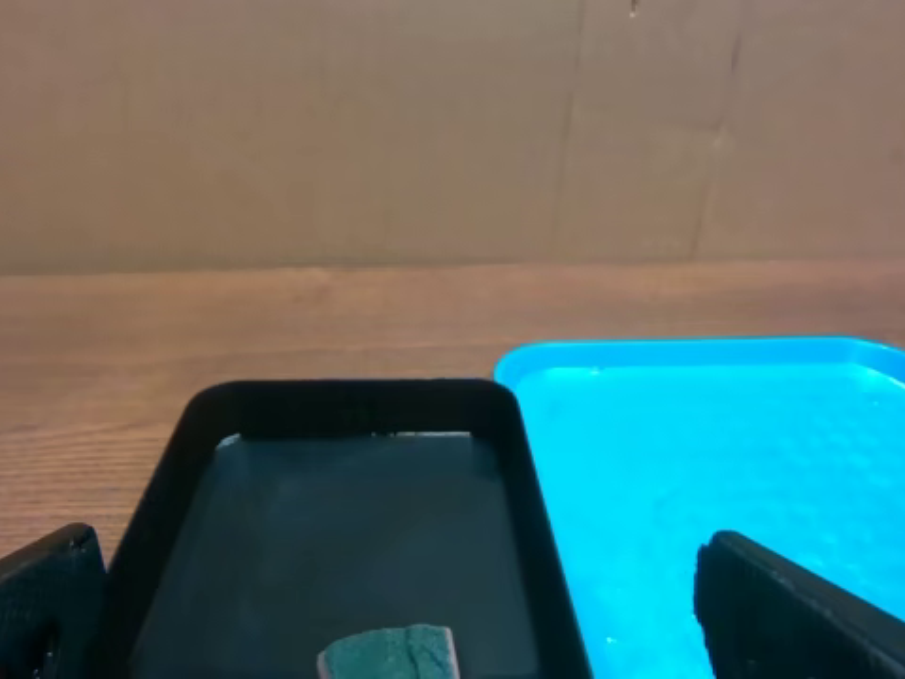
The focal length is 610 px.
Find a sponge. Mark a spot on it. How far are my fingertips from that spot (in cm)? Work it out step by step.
Where the fingertips would meet: pixel (395, 557), depth: about 9.5 cm
Sponge: pixel (406, 651), depth: about 22.8 cm
Forward = object depth - fingertip depth = 22.8 - 9.5 = 13.3 cm
Right of the fingertips: about 0.3 cm
Down from the fingertips: about 8.3 cm
Total distance = sqrt(forward^2 + right^2 + down^2) = sqrt(13.3^2 + 0.3^2 + 8.3^2) = 15.7 cm
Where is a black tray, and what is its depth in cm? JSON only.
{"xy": [338, 519], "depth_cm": 31.6}
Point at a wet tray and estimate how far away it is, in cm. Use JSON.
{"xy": [807, 442], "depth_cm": 36.7}
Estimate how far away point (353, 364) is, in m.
0.452
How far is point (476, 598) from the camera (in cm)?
27.4
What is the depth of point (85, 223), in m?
0.578
